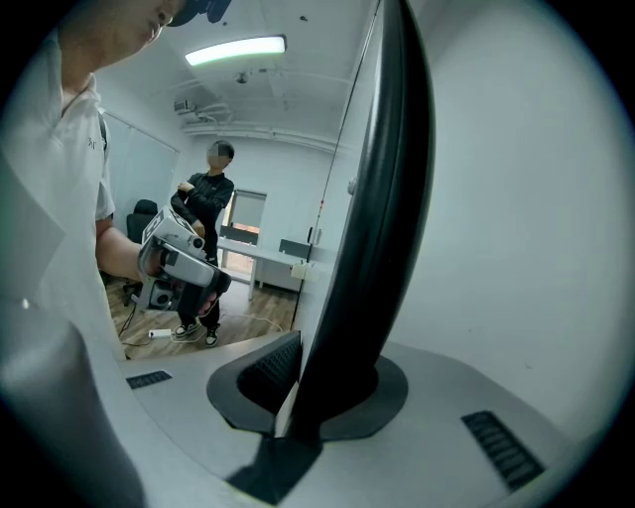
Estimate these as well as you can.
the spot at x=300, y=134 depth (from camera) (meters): 2.09
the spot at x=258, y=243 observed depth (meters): 2.69
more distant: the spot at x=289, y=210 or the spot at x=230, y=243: spot at x=289, y=210
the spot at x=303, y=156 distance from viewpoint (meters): 2.47
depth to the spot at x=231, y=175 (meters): 2.53
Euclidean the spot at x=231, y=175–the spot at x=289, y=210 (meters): 1.42
